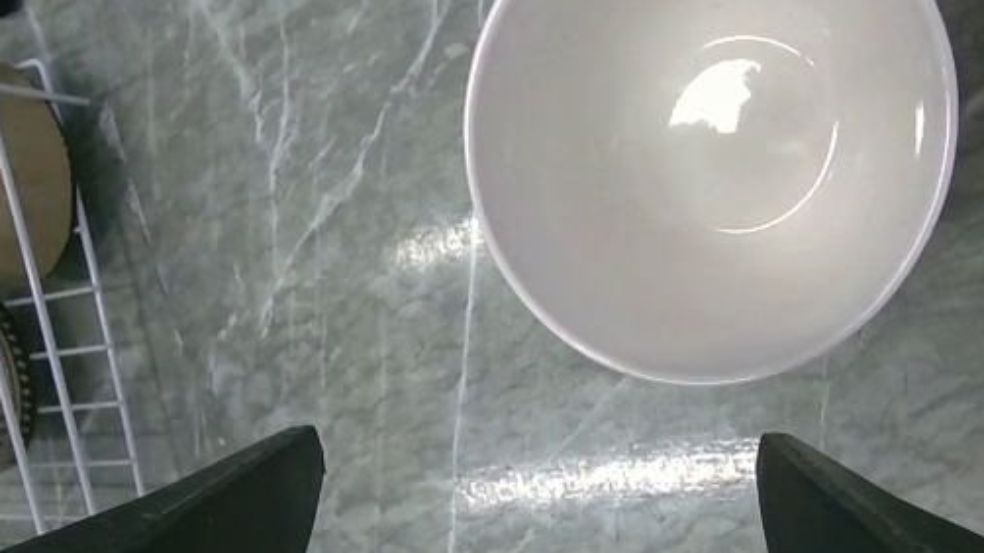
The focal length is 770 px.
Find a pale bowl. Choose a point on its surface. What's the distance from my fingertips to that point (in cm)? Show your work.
Where the fingertips would meet: pixel (534, 449), depth: about 14.9 cm
Pale bowl: pixel (710, 122), depth: about 22.3 cm
Forward = object depth - fingertip depth = 22.3 - 14.9 = 7.4 cm
Right of the fingertips: about 4.8 cm
Down from the fingertips: about -8.5 cm
Straight-line distance = sqrt(forward^2 + right^2 + down^2) = sqrt(7.4^2 + 4.8^2 + (-8.5)^2) = 12.2 cm
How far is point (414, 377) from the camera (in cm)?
33.2
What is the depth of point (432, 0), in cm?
29.3
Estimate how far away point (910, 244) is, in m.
0.16
